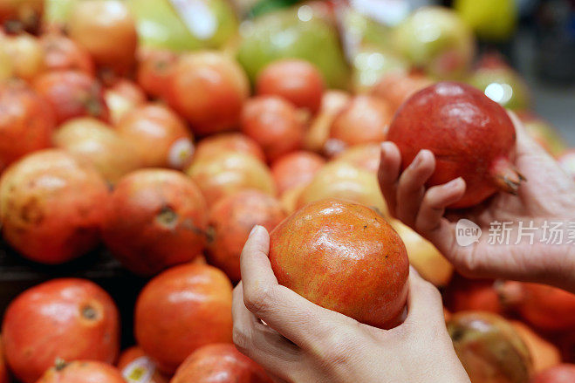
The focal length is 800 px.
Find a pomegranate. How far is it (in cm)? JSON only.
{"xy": [342, 261], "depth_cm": 48.8}
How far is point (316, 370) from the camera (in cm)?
46.9
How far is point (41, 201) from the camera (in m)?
0.70
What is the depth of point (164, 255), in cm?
68.9
